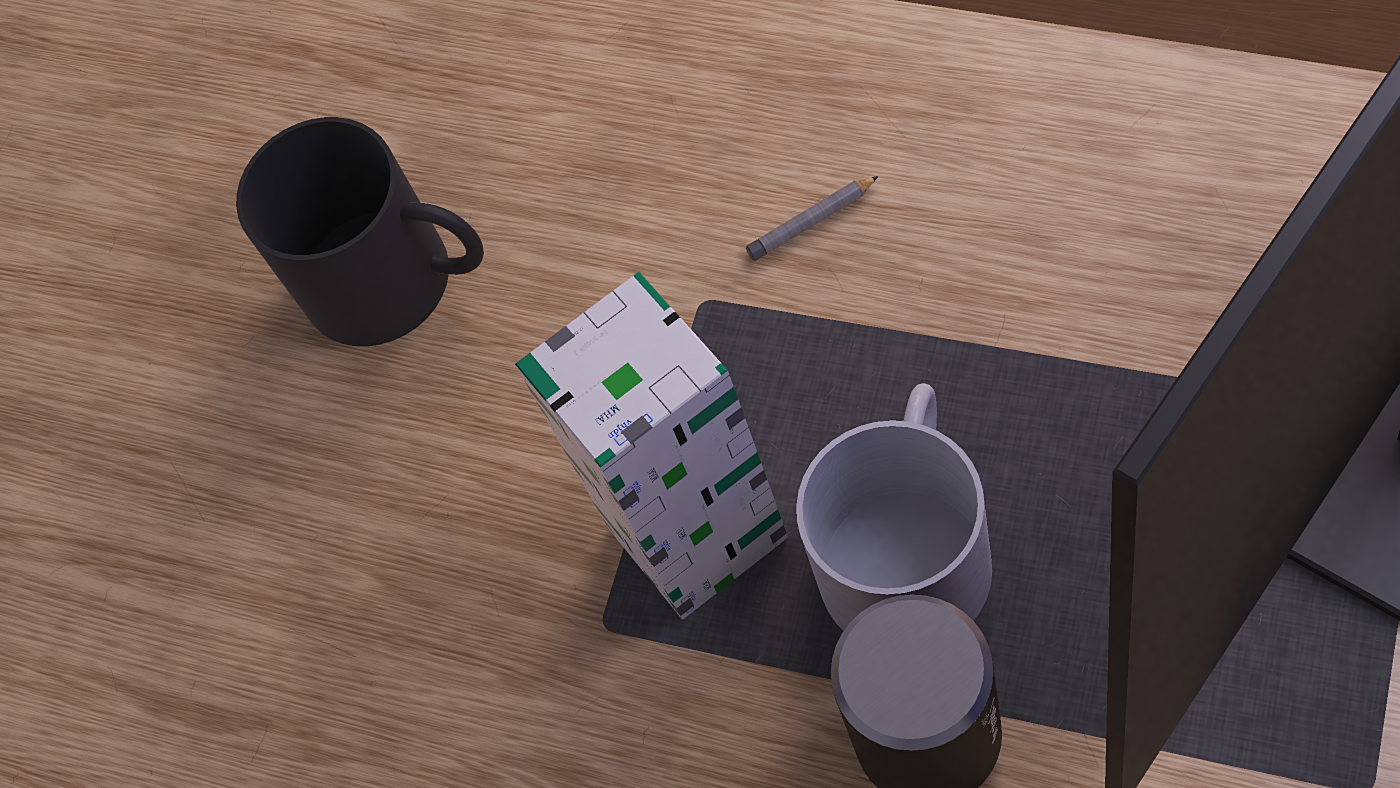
i need the depth for the pen at (808, 218)
Answer in centimeters. -> ~114.5 centimeters
What's the camera's distance to the mug at (895, 516), in centimeters? -> ~106.3 centimeters
What's the camera depth reading for the spot at pixel (811, 499), in centimeters? -> ~100.3 centimeters
